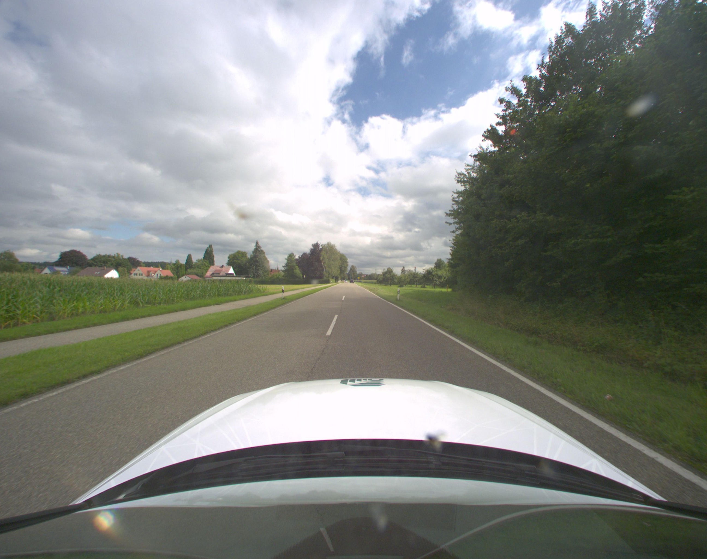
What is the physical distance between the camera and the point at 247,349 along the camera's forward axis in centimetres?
590

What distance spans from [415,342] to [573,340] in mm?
3726

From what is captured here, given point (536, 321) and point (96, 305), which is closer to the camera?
point (536, 321)

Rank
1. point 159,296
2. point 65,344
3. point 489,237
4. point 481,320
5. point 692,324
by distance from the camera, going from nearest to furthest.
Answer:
point 692,324
point 65,344
point 481,320
point 489,237
point 159,296

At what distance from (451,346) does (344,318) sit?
16.7 feet

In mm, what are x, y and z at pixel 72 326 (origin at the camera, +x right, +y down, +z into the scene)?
(-10276, 1711, 9497)

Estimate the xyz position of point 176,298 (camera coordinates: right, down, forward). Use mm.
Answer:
(-11721, 1310, 17022)

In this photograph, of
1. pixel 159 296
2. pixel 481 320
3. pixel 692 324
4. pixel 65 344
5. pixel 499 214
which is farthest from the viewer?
pixel 159 296

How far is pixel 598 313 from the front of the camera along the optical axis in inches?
318

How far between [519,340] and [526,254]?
613cm

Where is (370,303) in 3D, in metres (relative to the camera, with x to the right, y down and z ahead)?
(0.76, 1.55, 16.55)

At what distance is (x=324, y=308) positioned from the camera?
1372 cm

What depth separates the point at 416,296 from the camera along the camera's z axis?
22.2 meters

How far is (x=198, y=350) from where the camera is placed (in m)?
5.87

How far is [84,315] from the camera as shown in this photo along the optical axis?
11.3m

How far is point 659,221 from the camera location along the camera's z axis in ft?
19.0

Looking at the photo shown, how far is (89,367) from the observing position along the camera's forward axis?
466 cm

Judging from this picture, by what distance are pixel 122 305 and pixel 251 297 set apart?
12113mm

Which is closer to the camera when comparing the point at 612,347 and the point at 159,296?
the point at 612,347

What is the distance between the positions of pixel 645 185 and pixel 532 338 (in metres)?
4.60

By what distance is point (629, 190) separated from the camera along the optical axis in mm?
6757

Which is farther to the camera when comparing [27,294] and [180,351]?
[27,294]

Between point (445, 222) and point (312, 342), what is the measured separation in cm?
1421
